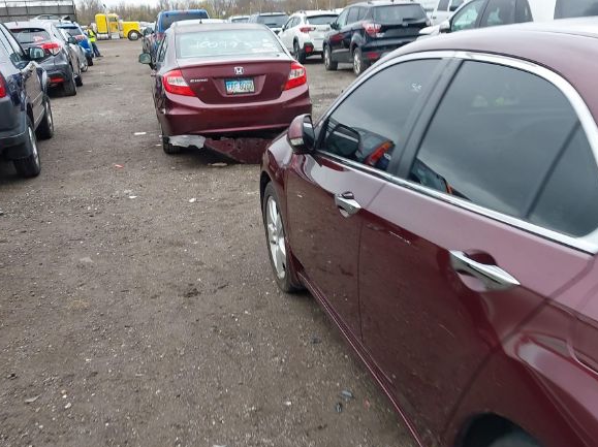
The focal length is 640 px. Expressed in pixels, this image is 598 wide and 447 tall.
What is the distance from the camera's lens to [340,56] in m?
16.6

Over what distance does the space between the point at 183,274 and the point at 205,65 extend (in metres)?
3.41

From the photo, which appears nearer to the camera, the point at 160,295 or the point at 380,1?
the point at 160,295

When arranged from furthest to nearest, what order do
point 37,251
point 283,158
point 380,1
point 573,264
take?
point 380,1
point 37,251
point 283,158
point 573,264

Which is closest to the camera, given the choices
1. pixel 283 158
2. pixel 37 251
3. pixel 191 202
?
pixel 283 158

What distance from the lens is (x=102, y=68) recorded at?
25.5m

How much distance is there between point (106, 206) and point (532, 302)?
228 inches

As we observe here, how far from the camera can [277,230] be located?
434 cm

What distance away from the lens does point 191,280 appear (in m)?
4.70

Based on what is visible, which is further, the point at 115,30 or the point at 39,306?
the point at 115,30

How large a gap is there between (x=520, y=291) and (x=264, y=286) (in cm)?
303

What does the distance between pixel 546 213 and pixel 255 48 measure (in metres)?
6.93

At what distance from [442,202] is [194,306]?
2.54m

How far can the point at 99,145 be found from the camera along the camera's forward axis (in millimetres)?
9938

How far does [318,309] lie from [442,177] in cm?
203

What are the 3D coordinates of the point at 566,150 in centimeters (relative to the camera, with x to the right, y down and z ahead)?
(74, -20, 171)

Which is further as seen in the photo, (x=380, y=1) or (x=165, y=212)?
(x=380, y=1)

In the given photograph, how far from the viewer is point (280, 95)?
762 centimetres

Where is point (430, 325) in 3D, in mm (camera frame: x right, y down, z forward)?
(424, 330, 2020)

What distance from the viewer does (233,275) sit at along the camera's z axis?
4.75m

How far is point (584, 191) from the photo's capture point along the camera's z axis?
1590mm

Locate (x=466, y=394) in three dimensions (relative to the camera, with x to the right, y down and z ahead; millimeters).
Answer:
(482, 494, 1789)

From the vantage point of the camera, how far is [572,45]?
1885 mm
